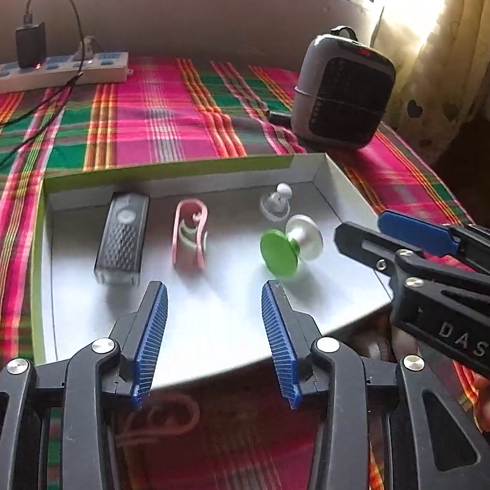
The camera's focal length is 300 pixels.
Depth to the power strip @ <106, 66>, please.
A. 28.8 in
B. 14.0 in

B.

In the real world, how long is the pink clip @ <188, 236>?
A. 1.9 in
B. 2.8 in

A.

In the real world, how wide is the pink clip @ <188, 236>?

0.9 in

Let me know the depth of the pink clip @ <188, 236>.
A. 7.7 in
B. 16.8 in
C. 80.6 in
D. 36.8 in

A.

